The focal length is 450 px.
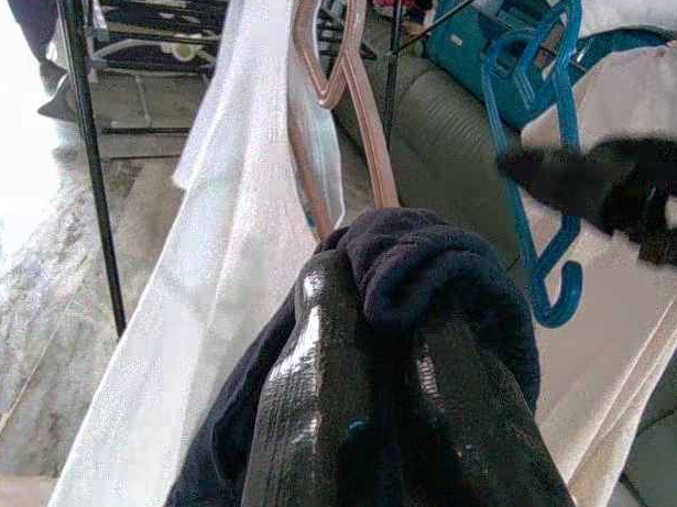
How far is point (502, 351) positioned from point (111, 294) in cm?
78.6

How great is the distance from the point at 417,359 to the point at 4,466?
0.828 m

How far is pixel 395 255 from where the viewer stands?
69 mm

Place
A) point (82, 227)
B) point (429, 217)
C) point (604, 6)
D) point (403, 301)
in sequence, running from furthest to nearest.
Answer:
point (82, 227) → point (604, 6) → point (429, 217) → point (403, 301)

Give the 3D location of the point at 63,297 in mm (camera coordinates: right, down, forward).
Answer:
(-532, 85, 862)

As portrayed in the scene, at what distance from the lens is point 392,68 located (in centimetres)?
86.0

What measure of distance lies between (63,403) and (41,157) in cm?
67.1

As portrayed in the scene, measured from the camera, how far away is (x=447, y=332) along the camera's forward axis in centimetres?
6.4

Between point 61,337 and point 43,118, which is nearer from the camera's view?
point 61,337

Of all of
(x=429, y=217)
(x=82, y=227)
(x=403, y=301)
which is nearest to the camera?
(x=403, y=301)

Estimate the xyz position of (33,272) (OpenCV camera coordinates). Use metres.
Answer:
(-0.604, 0.037, 0.883)

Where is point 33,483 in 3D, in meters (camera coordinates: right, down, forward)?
(-0.442, 0.333, 0.649)

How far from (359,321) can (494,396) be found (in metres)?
0.022

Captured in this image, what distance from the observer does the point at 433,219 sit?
0.086 meters

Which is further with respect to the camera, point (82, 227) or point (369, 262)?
point (82, 227)

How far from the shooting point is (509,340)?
0.077m

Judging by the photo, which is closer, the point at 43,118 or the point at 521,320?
the point at 521,320

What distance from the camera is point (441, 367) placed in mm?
60

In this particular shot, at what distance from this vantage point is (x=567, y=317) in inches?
8.29

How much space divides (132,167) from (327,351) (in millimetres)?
1235

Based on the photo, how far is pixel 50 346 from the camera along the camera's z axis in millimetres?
793

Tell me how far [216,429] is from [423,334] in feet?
0.212

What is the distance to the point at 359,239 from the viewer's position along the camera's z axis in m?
0.083
